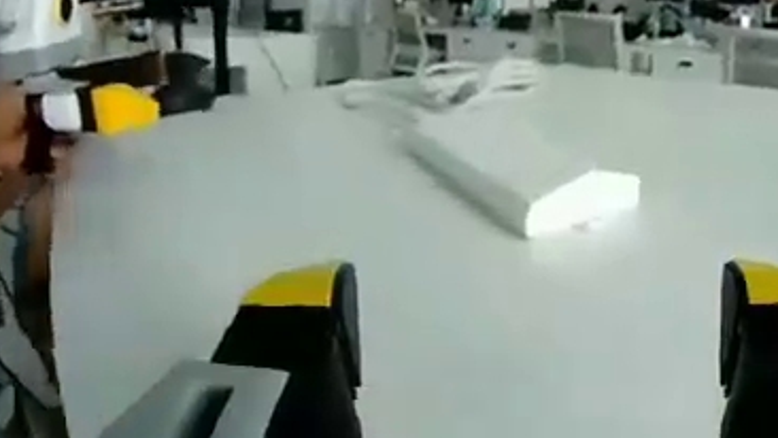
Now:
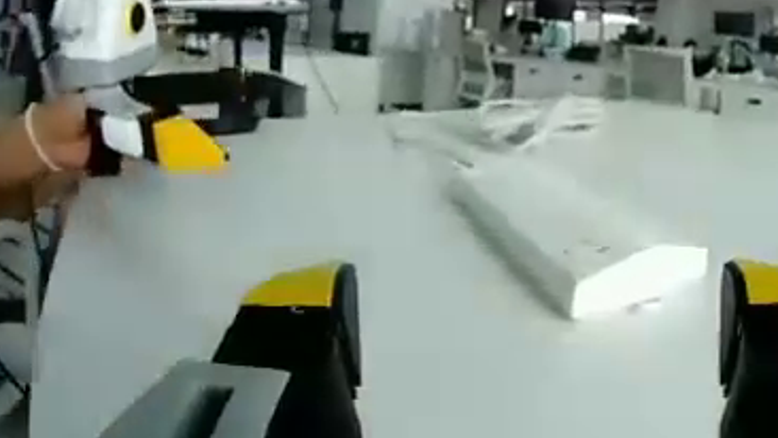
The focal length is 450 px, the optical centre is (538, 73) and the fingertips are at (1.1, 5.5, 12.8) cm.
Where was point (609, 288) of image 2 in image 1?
[559, 208]
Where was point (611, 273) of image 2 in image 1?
[560, 193]
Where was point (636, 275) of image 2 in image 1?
[582, 198]
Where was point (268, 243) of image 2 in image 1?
[245, 216]
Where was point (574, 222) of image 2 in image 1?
[522, 159]
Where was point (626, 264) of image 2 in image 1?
[573, 186]
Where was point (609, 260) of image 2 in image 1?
[558, 182]
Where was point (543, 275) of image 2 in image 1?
[496, 203]
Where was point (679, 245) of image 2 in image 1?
[616, 173]
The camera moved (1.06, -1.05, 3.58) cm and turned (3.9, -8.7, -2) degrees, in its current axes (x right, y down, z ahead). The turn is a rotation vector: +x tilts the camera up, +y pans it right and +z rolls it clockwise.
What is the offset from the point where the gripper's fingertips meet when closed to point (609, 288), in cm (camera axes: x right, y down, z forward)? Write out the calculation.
Same point in image 1: (559, 208)
Lens distortion: too large to triangulate
Depth by eye: about 20.9 cm
Right of the camera: about 3.7 cm
Down from the camera: about 11.0 cm
From the fingertips = (right, down, depth) - fingertips = (3.7, 11.0, 20.9) - (1.1, 5.5, 12.8) = (2.6, 5.5, 8.1) cm
Between the fingers? no
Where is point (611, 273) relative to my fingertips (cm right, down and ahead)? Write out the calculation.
Same point in image 1: (560, 193)
Lens distortion: too large to triangulate
Depth by eye: about 20.8 cm
Right of the camera: about 3.7 cm
Down from the camera: about 10.0 cm
From the fingertips = (right, down, depth) - fingertips = (3.7, 10.0, 20.8) - (1.1, 5.5, 12.8) = (2.6, 4.5, 8.0) cm
Between the fingers? no
